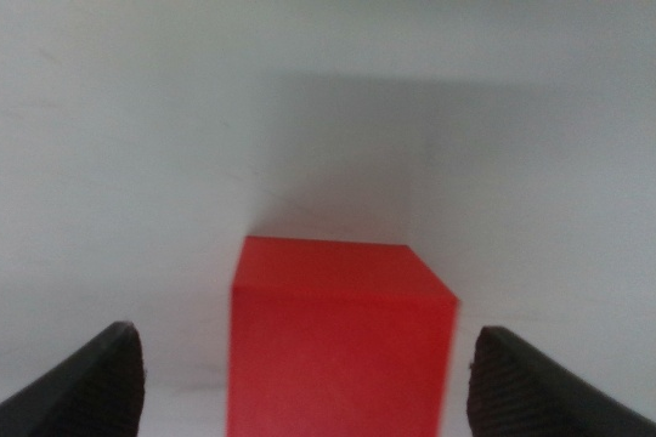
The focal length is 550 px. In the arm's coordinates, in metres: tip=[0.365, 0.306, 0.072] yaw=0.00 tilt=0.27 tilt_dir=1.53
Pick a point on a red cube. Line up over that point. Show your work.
Red cube: at (343, 334)
Where the gripper would land: (301, 369)
Error right in the picture ≈ 0.008 m
Error up in the picture ≈ 0.009 m
Picture right, in the arm's axes = (cos(yaw), sin(yaw)) = (cos(0.00), sin(0.00)) = (1.000, 0.000)
Picture up, in the arm's axes = (-sin(yaw), cos(yaw)) = (0.000, 1.000)
Move = error right × picture right + error up × picture up = 0.008 × (1.000, 0.000) + 0.009 × (0.000, 1.000) = (0.008, 0.009) m
Goal = tip + move = (0.365, 0.306) + (0.008, 0.009) = (0.373, 0.315) m
Distance to move = √(0.008² + 0.009²) = 0.012 m
Lined up already (within 0.02 m)? 0.012 < 0.02, so yes
